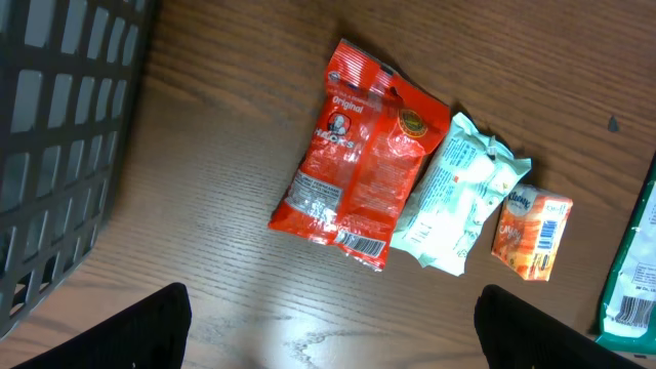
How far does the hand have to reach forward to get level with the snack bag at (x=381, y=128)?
Around 18.1 cm to go.
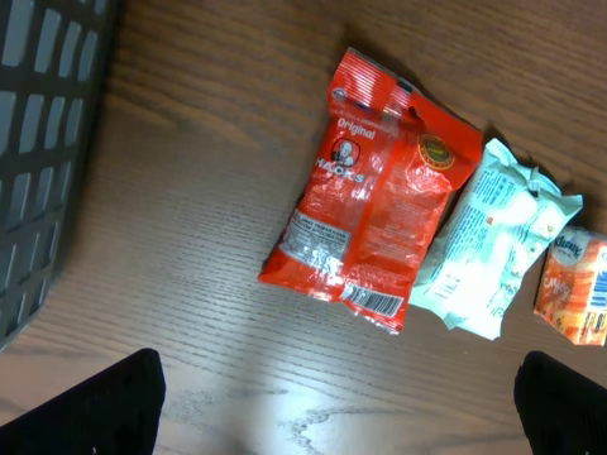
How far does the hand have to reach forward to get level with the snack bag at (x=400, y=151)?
Around 18.2 cm to go.
